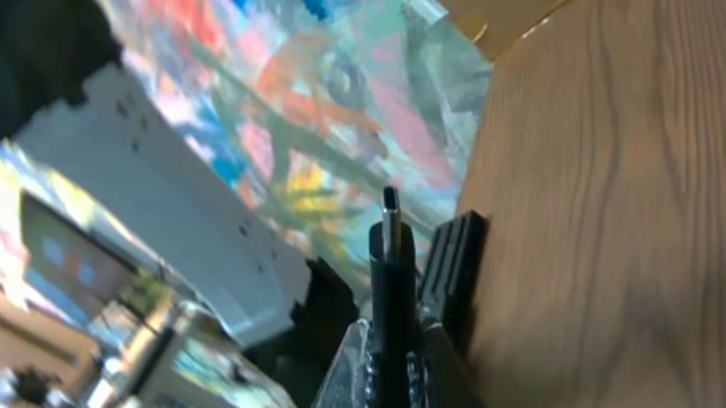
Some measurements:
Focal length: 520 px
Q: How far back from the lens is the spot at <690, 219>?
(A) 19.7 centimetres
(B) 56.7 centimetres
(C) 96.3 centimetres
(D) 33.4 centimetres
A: D
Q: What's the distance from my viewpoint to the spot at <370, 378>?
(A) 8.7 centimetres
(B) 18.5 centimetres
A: A
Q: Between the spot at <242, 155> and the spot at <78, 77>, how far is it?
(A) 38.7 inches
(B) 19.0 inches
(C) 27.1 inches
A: A
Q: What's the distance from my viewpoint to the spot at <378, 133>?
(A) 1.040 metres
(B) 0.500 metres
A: A
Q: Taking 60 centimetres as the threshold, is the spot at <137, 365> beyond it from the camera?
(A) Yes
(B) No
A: A
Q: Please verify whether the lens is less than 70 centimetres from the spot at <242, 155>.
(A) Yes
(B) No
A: B
